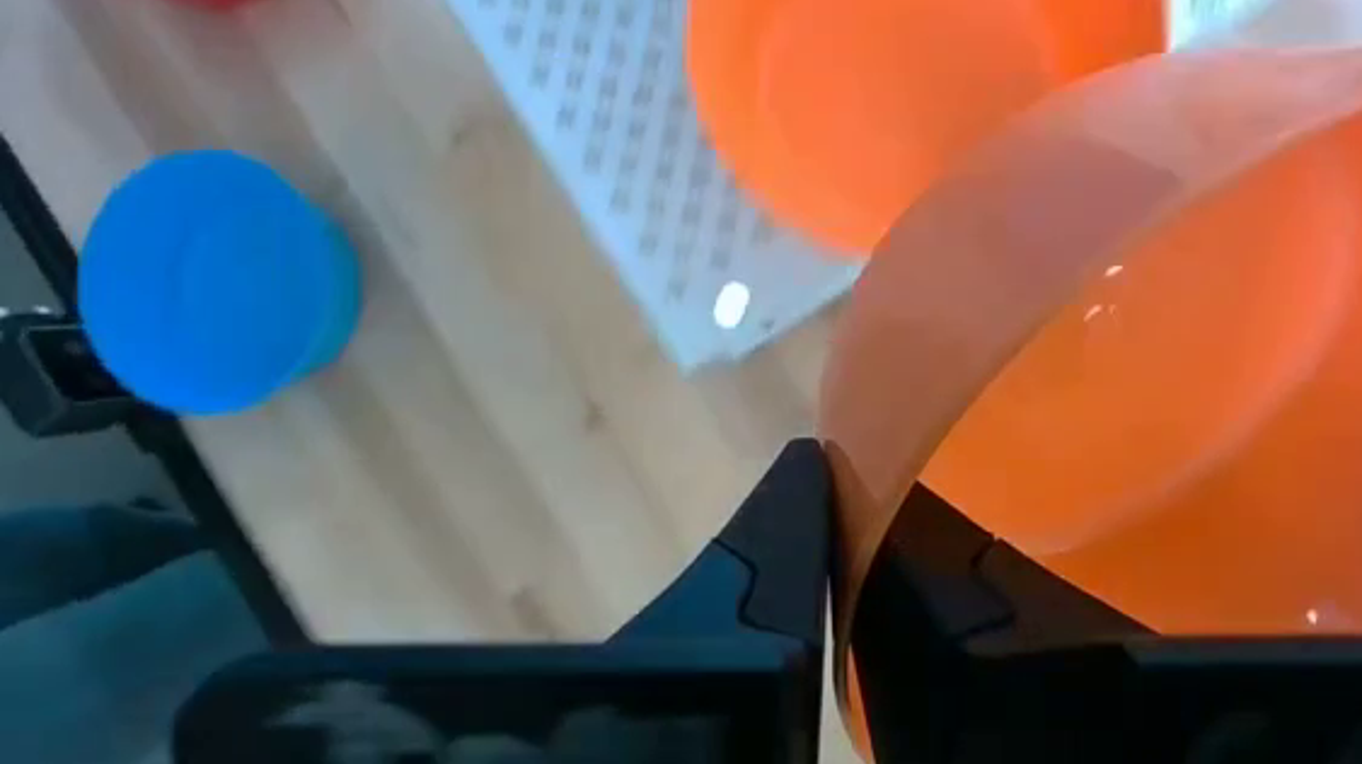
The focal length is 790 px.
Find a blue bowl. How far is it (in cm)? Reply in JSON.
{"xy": [216, 276], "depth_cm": 38.9}
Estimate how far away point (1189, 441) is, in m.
0.145
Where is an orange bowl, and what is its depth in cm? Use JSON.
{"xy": [1138, 378], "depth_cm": 13.7}
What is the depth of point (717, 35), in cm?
20.3
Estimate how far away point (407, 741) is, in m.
0.034
